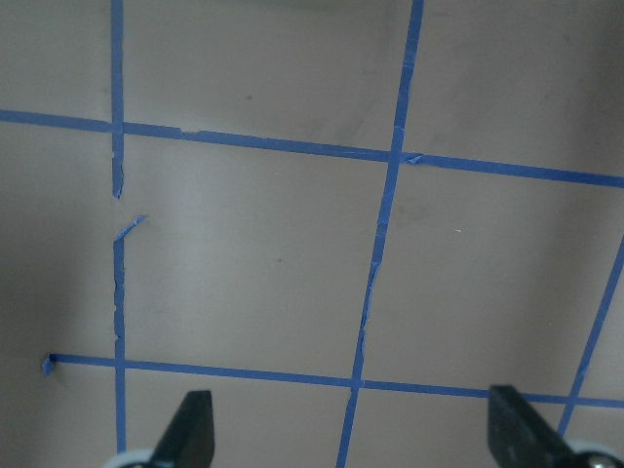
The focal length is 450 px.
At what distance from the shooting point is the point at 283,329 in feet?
1.490

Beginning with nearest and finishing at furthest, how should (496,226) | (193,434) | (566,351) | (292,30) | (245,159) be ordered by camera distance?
(193,434)
(292,30)
(245,159)
(496,226)
(566,351)

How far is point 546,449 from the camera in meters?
0.109

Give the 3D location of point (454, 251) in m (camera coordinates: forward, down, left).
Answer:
(0.433, 0.015, -0.135)

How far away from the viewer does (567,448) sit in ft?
0.364

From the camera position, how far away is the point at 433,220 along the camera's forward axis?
42.3cm

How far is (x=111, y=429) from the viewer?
0.487 metres

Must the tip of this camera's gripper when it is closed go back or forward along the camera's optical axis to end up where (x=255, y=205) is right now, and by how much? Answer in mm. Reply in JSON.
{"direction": "forward", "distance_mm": 253}

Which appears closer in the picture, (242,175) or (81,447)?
(242,175)

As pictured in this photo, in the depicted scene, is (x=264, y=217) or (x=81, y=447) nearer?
(x=264, y=217)

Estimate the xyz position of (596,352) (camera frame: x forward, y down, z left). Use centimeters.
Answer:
(47.3, 12.3, -29.7)

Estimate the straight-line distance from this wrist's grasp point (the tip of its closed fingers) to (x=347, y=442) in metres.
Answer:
0.381

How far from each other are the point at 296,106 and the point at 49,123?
21.2 cm

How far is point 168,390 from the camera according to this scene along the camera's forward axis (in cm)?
47.3

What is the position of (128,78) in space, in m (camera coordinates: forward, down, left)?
(0.377, -0.131, 0.154)

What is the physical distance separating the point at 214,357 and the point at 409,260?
0.218 metres

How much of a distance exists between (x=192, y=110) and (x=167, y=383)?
0.912 feet

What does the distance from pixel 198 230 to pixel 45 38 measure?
0.652ft

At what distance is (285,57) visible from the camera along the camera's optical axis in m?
0.375

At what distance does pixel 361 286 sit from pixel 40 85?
33.2 cm

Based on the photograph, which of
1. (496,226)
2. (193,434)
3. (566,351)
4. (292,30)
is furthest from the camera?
(566,351)

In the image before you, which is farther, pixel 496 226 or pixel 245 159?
pixel 496 226

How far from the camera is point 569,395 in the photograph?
0.489 m

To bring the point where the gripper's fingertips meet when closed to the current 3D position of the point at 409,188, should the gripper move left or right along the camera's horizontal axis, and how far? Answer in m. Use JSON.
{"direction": "right", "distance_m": 0.075}

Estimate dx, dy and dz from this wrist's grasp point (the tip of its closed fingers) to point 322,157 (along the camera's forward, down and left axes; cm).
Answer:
(24.1, -12.7, 0.4)

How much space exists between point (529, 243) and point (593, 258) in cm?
6.8

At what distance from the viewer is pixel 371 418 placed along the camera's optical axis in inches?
19.34
